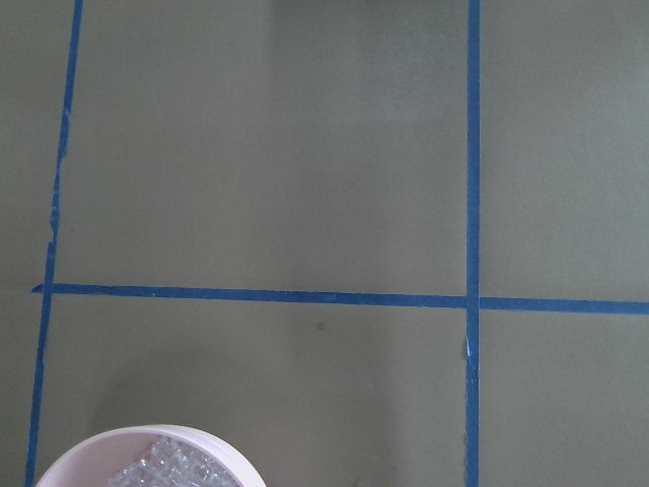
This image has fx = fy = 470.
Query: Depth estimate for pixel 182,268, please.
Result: 44.3 centimeters
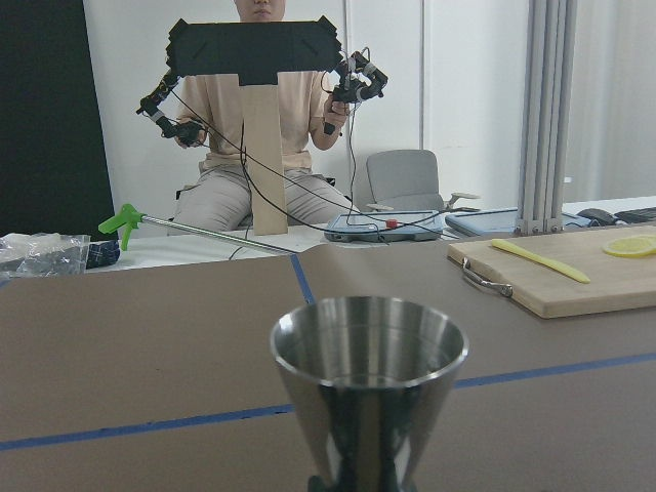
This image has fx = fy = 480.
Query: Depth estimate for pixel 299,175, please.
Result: 171.5 centimeters
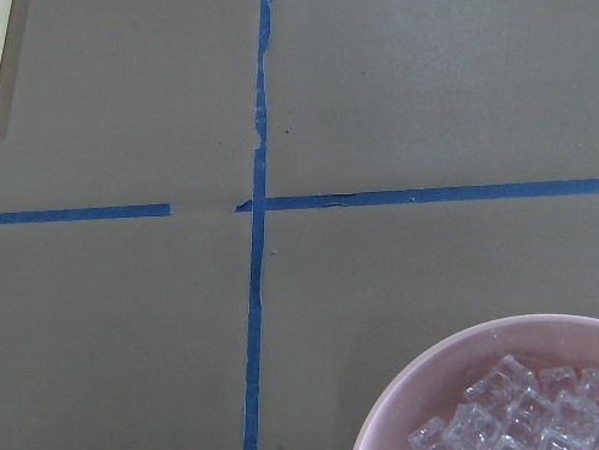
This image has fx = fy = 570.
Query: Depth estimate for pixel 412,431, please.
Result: 33.6 centimeters
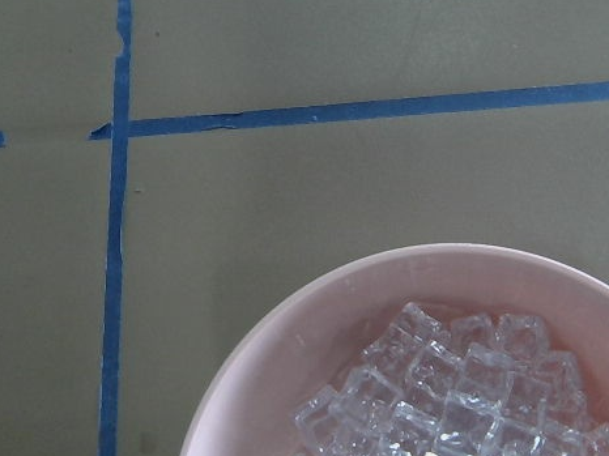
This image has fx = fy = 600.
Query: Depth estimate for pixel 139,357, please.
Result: 33.5 centimeters
